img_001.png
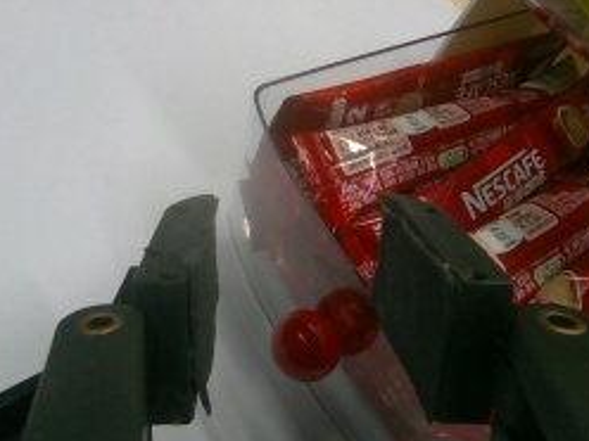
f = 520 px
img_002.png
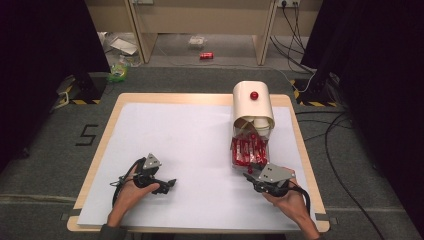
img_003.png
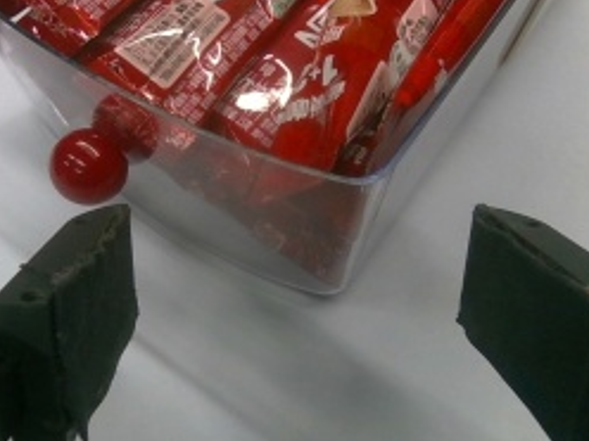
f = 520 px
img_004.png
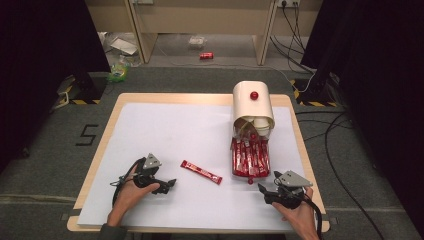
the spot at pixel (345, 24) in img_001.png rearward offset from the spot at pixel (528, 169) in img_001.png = 169 mm
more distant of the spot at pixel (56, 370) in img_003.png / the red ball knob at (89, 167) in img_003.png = The red ball knob at (89, 167) in img_003.png
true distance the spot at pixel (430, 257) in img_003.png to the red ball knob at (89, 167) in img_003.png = 98 mm
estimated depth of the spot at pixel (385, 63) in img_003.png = 107 mm
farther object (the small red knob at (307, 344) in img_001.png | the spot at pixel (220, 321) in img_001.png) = The spot at pixel (220, 321) in img_001.png
